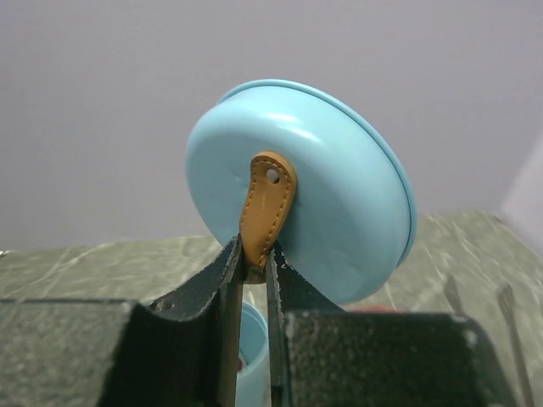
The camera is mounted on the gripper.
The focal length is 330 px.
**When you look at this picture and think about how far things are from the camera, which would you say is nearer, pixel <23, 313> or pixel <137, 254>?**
Pixel <23, 313>

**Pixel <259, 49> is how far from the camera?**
533 millimetres

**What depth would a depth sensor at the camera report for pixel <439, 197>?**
808 millimetres

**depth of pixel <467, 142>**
722 millimetres

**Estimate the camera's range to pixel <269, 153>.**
116 millimetres

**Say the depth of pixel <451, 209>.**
839 millimetres

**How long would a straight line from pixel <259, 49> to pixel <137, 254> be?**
450 millimetres

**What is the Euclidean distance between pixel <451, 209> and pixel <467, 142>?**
189 millimetres

